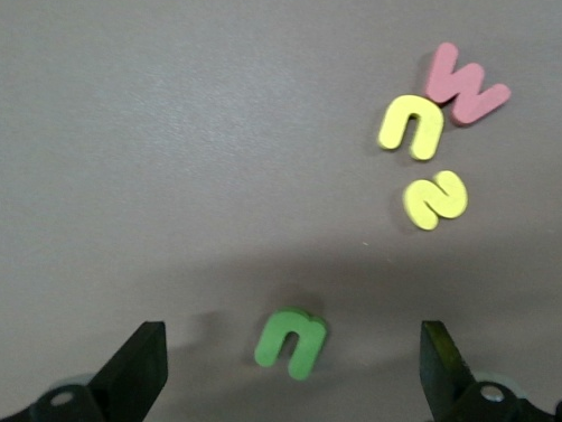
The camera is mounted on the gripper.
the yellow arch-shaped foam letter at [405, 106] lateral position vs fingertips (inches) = 1.8 right
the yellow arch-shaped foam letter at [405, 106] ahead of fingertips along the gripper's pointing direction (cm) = 2.1
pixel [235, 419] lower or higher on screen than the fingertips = lower
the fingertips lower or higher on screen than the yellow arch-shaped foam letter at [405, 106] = lower
